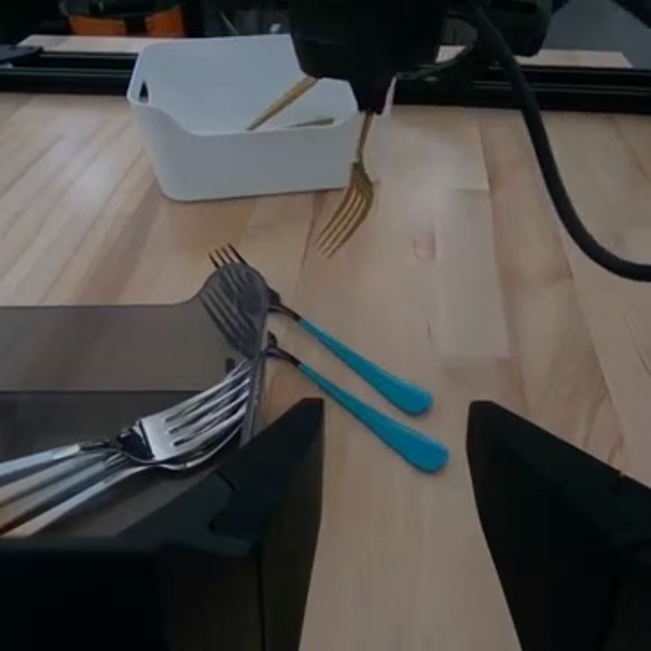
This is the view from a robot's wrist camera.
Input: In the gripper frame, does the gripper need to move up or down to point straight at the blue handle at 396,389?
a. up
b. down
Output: b.
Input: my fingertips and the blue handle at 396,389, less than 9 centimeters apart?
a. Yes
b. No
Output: b.
